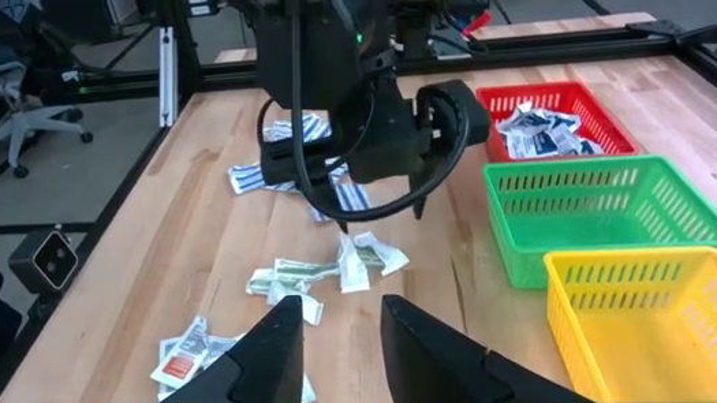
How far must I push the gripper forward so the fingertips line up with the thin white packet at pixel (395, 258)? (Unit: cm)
27.6 cm

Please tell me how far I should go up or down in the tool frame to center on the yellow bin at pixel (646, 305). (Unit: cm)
down by 10.0 cm

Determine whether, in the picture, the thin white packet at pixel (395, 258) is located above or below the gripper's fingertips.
above

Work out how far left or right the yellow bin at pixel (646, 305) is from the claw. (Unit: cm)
right by 23.6 cm

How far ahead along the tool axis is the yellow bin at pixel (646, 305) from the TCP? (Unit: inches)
7.5 in

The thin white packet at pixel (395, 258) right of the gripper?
yes

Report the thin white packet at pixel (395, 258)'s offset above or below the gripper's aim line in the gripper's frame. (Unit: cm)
down by 9.9 cm

